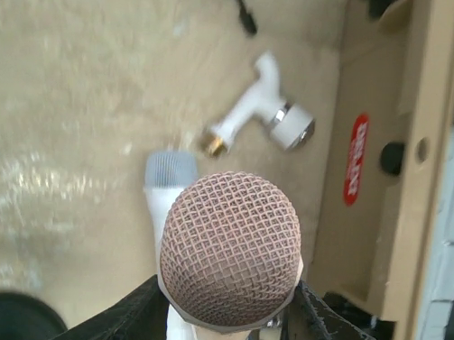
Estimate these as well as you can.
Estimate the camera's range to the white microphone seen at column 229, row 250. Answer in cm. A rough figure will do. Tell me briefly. Its depth is about 11 centimeters.
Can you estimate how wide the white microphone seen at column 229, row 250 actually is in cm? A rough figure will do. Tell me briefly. Around 4 centimeters, I'd say.
